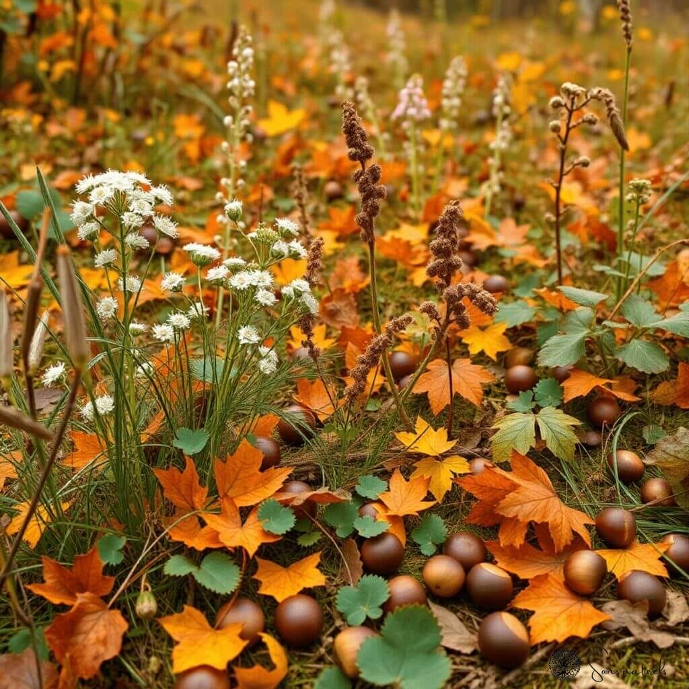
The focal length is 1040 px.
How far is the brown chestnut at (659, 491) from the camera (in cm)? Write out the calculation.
Edges: (640, 493), (672, 493)
True size ≈ 2.3 cm
Size in pixels = 672 − 640 = 32 px
Distance from the camera = focal length × true size ÷ size in pixels = 1040 × 2.3 ÷ 32 = 74.8 cm
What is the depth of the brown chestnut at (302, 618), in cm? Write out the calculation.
Edges: (299, 594), (299, 648)
True size ≈ 3.4 cm
Size in pixels = 648 − 594 = 54 px
Distance from the camera = focal length × true size ÷ size in pixels = 1040 × 3.4 ÷ 54 = 65.5 cm
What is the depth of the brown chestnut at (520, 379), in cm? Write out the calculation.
Edges: (504, 379), (536, 379)
True size ≈ 2.6 cm
Size in pixels = 536 − 504 = 32 px
Distance from the camera = focal length × true size ÷ size in pixels = 1040 × 2.6 ÷ 32 = 84.5 cm
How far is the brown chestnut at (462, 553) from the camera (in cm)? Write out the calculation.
Edges: (448, 536), (482, 562)
True size ≈ 2.9 cm
Size in pixels = √((482 − 448)² + (562 − 536)²) = 43 px
Distance from the camera = focal length × true size ÷ size in pixels = 1040 × 2.9 ÷ 43 = 70.1 cm
